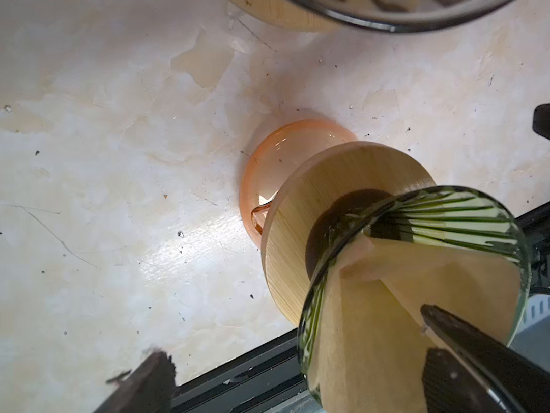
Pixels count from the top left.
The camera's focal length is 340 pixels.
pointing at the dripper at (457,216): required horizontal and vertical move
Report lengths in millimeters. 68 millimeters to the right; 13 millimeters up.
